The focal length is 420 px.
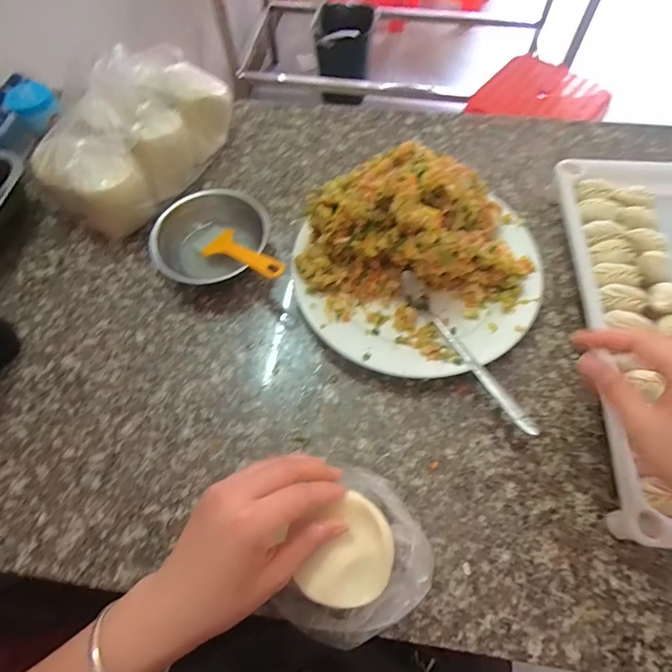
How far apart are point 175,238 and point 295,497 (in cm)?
32.1

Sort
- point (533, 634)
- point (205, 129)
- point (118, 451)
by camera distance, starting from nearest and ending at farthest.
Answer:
point (533, 634) < point (118, 451) < point (205, 129)

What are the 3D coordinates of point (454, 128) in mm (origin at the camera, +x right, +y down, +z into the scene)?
(156, -273, 548)

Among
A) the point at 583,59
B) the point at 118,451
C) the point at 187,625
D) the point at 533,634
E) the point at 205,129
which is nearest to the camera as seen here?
the point at 187,625

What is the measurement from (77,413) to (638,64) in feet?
9.134

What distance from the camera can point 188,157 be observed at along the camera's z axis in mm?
498

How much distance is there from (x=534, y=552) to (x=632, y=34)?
275.5 cm

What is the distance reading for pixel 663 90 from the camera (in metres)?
2.003

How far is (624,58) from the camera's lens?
6.811ft

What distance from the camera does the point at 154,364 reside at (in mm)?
417

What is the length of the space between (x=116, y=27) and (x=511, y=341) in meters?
1.233

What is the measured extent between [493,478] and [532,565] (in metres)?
0.068

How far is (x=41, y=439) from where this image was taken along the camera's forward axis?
39.0 centimetres

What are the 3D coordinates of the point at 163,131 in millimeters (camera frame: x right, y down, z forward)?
(-192, -228, 464)

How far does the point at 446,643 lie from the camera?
307mm

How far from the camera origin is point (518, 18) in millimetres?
2091

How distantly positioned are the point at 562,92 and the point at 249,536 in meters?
1.186

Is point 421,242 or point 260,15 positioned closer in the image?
point 421,242

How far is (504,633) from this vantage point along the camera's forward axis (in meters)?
0.308

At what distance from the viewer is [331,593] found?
0.902ft

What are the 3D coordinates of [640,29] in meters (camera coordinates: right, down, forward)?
(1.513, -1.521, 2.069)

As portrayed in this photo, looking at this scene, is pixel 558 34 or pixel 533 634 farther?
pixel 558 34

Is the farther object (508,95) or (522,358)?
(508,95)
